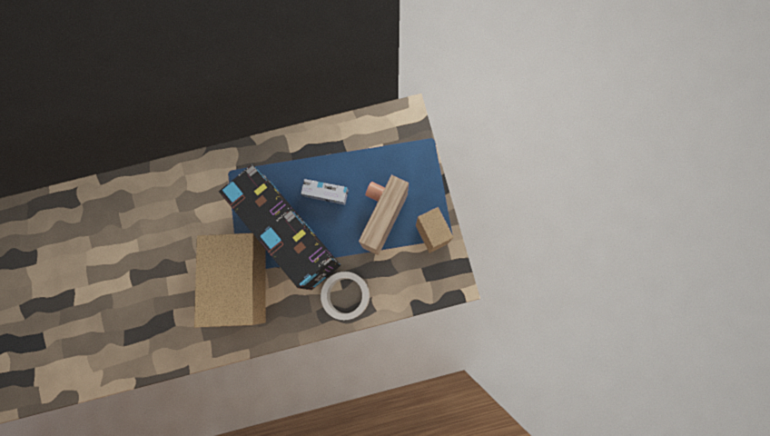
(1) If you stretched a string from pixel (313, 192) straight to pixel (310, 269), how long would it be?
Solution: 0.224 meters
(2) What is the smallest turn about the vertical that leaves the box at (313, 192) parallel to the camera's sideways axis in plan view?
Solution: 12 deg
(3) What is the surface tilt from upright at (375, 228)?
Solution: 90 deg
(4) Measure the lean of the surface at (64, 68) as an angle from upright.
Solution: 0 deg
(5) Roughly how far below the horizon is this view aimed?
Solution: 80 deg
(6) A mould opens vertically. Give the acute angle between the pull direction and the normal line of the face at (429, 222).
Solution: 0 deg
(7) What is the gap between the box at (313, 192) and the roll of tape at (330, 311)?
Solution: 0.156 meters
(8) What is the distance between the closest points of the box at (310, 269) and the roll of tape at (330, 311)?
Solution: 0.010 meters
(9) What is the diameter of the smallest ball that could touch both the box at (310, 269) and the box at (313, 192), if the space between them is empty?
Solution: 0.035 meters
